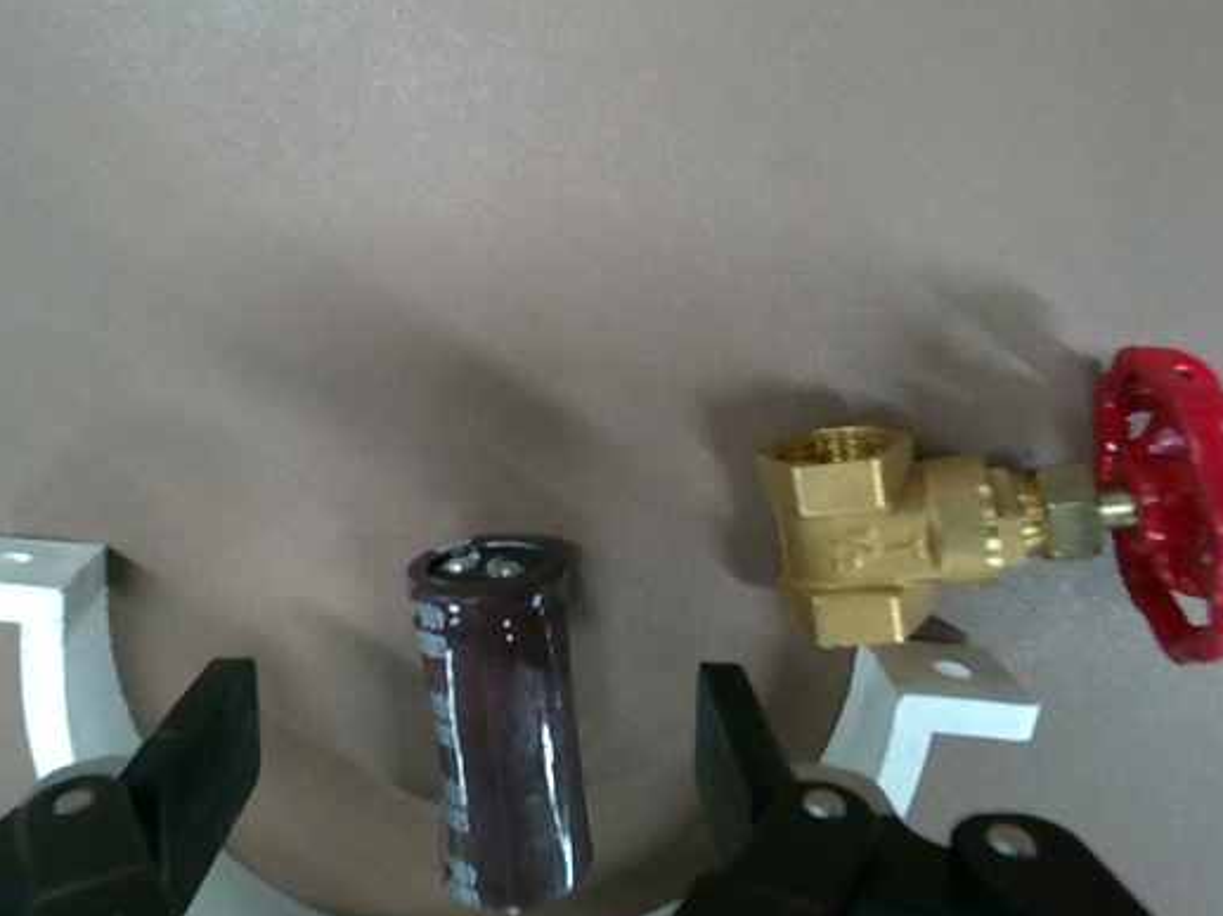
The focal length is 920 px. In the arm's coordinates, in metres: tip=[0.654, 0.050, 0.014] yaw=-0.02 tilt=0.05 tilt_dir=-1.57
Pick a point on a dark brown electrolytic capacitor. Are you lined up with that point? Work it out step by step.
Dark brown electrolytic capacitor: at (502, 751)
Going straight down, the gripper lands at: (475, 726)
Gap right in the picture ≈ 0.005 m
Gap up in the picture ≈ -0.001 m
Picture right, in the arm's axes = (cos(yaw), sin(yaw)) = (cos(-0.02), sin(-0.02)) = (1.000, -0.020)
Picture up, in the arm's axes = (-sin(yaw), cos(yaw)) = (0.020, 1.000)
Move = gap right · picture right + gap up · picture up = 0.005 · (1.000, -0.020) + (-0.001) · (0.020, 1.000) = (0.005, -0.001) m
New position = tip + move = (0.654, 0.050) + (0.005, -0.001) = (0.659, 0.049) m
Length of the move = √(0.005² + (-0.001)²) = 0.005 m
Lined up (within 0.02 m)? 0.005 < 0.02, so yes
